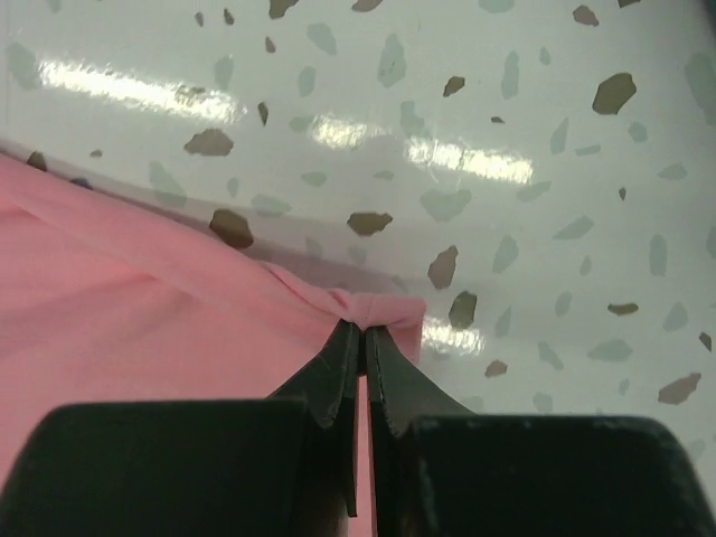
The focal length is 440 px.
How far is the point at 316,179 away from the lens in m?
0.192

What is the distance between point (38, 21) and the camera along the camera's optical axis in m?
0.178

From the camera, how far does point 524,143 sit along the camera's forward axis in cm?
18.7

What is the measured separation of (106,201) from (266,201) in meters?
0.069

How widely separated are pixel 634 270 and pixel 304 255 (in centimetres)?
15.1

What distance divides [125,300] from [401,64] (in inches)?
6.33

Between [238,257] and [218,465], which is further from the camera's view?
[238,257]

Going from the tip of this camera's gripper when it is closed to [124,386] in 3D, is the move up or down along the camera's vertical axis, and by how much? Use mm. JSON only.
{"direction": "down", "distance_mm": 37}

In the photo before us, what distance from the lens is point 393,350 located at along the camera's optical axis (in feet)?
0.364

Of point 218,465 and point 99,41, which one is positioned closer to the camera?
point 218,465

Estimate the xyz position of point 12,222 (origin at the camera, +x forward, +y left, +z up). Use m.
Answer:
(0.195, 0.159, 0.024)

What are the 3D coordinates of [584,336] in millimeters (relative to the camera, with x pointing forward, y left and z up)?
(208, -104, -29)

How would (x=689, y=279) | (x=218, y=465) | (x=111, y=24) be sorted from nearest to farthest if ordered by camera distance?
(x=218, y=465), (x=111, y=24), (x=689, y=279)

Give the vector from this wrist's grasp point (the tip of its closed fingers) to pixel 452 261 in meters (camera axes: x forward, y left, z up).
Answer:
(0.051, -0.040, 0.024)

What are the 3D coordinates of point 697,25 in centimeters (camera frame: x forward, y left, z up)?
(17.5, -13.3, 10.1)

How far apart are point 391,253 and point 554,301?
0.080 m

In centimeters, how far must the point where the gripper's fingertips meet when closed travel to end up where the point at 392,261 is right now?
5.8

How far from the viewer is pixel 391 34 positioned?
0.178m

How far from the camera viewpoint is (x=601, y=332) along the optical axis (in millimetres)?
208

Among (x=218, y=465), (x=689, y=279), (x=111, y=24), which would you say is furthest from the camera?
(x=689, y=279)

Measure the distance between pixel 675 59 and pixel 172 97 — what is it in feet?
0.686

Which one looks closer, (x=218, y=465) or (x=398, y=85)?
(x=218, y=465)

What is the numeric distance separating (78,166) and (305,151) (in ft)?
0.330

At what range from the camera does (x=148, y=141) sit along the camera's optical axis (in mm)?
189

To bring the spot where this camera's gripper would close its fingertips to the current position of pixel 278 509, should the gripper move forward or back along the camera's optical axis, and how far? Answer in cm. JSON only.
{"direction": "back", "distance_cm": 11.7}

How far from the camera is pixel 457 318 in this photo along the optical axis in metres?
0.207

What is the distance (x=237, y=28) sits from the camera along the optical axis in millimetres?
178
